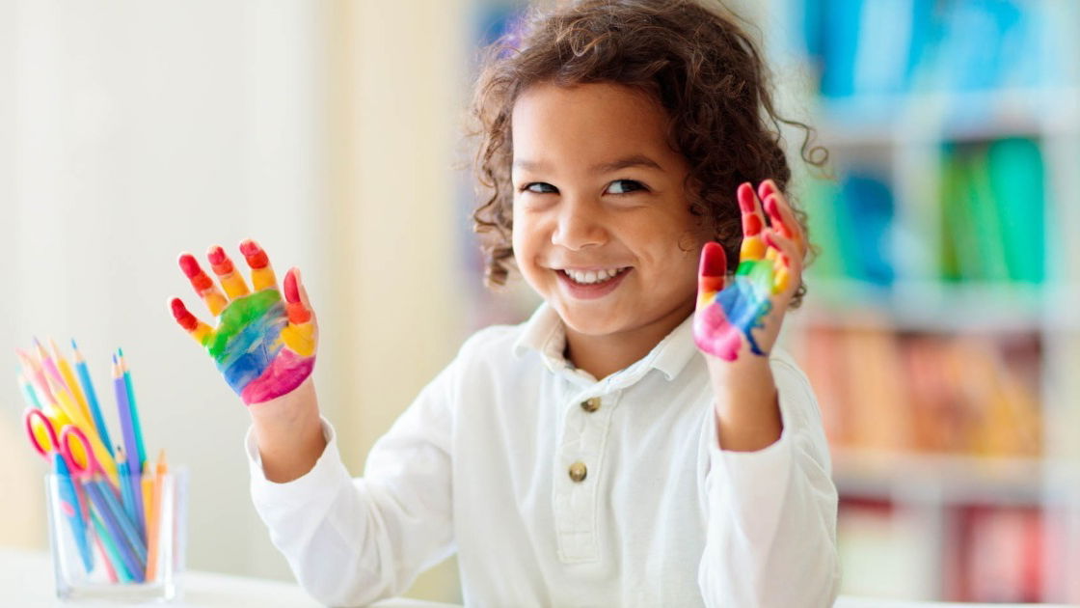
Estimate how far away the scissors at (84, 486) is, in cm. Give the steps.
Opposite edges: (40, 409), (114, 581)
Actual span parallel to the image plane: about 10.4 cm
Span in pixels = sqrt((114 - 40)^2 + (581 - 409)^2) = 187 px
Focal length: about 2390 px
Distance = focal length * actual span / span in pixels = 2390 * 10.4 / 187 = 132.9 cm
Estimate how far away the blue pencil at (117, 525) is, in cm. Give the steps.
Opposite edges: (89, 479), (142, 581)
Actual span parallel to the image plane: about 6.4 cm
Span in pixels = sqrt((142 - 89)^2 + (581 - 479)^2) = 115 px
Distance = focal length * actual span / span in pixels = 2390 * 6.4 / 115 = 133.0 cm
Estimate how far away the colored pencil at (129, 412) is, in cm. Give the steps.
Opposite edges: (116, 351), (138, 475)
Actual span parallel to the image plane: about 7.1 cm
Span in pixels = sqrt((138 - 116)^2 + (475 - 351)^2) = 126 px
Distance = focal length * actual span / span in pixels = 2390 * 7.1 / 126 = 134.7 cm
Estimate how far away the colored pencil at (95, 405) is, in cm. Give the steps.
Opposite edges: (72, 339), (110, 456)
Actual span parallel to the image plane: about 6.9 cm
Span in pixels = sqrt((110 - 72)^2 + (456 - 339)^2) = 123 px
Distance = focal length * actual span / span in pixels = 2390 * 6.9 / 123 = 134.1 cm
